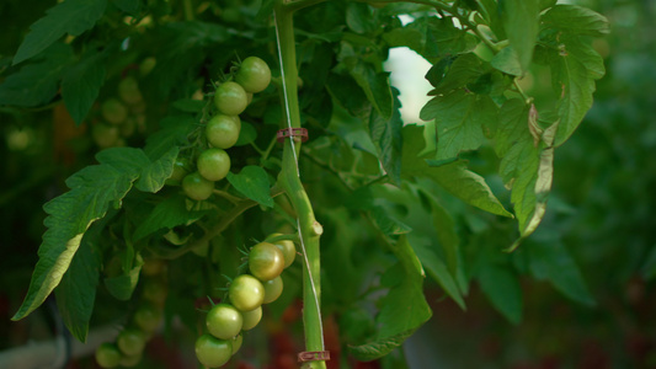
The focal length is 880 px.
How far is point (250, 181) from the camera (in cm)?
70.5
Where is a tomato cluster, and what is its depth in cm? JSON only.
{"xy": [220, 130], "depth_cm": 71.1}
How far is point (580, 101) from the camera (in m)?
0.68
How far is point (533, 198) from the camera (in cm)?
67.0
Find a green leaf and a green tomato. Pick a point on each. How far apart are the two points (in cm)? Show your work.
Green leaf: at (84, 214), depth: about 67.2 cm
Green tomato: at (266, 261), depth: about 67.6 cm
Difference across the image: about 14.3 cm
Depth difference = 67.6 - 67.2 = 0.4 cm
Distance = sqrt(difference across the image^2 + depth difference^2) = sqrt(14.3^2 + 0.4^2) = 14.3 cm
